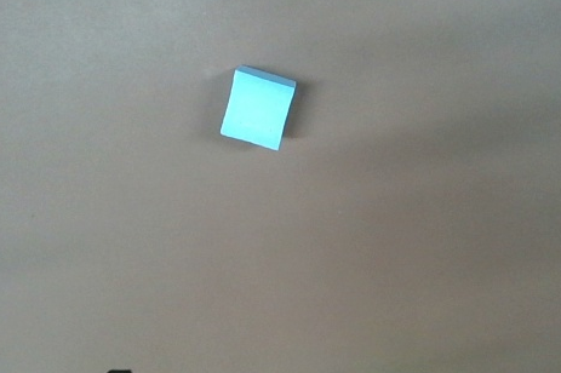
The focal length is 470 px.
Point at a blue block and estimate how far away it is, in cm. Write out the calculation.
Position in the image: (262, 95)
Endpoints: (248, 141), (267, 73)
Span in the image = sqrt((267 - 248)^2 + (141 - 73)^2) = 71 px
Physical span: about 6.5 cm
Depth = focal length * physical span / span in the image = 470 * 6.5 / 71 = 43.0 cm
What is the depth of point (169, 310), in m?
0.59
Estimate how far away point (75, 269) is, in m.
0.56
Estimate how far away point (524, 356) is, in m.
0.63
